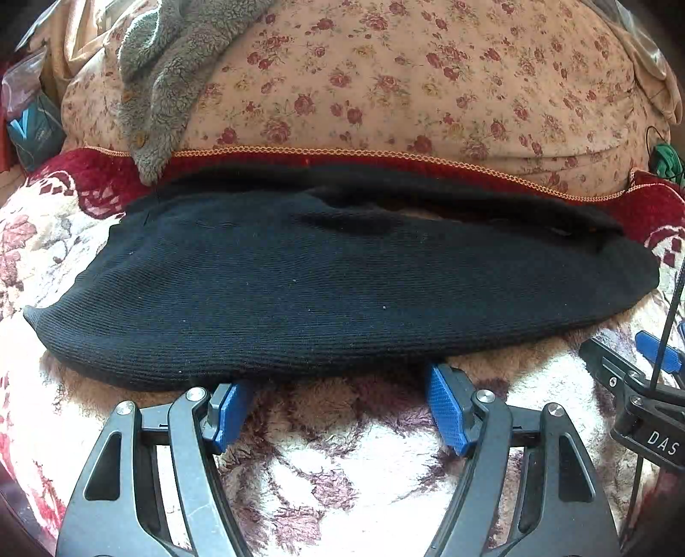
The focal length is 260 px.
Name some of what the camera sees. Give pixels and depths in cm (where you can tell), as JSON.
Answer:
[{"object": "floral quilt", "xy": [407, 77], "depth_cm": 26.0}, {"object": "grey fleece garment", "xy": [171, 64]}]

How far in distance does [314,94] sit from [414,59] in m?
0.146

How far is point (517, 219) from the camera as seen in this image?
0.601 ft

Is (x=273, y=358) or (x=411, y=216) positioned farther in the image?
(x=411, y=216)

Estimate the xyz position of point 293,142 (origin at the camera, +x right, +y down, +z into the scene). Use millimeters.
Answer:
(-59, -179, 303)

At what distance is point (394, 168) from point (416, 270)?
205mm

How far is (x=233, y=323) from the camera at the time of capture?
0.355ft

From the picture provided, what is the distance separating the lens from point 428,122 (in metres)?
0.277

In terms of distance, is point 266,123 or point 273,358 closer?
point 273,358

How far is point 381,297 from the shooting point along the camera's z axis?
12.6cm

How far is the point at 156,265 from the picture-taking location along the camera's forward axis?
13.6 centimetres

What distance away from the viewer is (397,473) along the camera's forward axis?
81 millimetres

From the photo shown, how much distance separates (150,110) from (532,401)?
0.529 metres

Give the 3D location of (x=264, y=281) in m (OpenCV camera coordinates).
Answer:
(-0.039, 0.000, 0.133)

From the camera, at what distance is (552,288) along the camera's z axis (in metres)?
0.132

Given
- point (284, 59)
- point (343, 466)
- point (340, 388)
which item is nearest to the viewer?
point (343, 466)

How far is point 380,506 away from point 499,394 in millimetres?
74

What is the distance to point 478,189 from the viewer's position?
18.7 centimetres
